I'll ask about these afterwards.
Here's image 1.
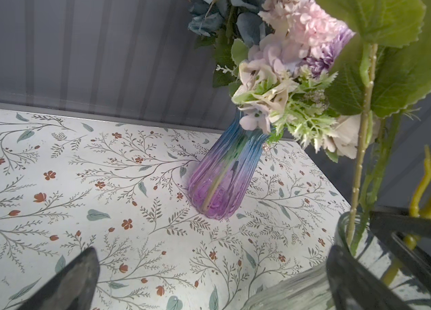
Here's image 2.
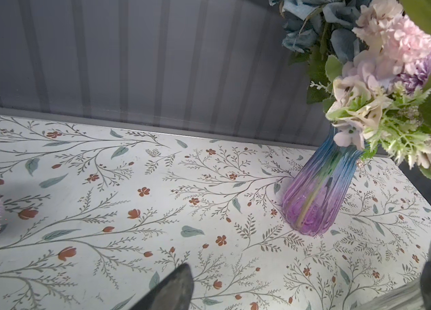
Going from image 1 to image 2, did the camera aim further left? yes
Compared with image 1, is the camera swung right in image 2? no
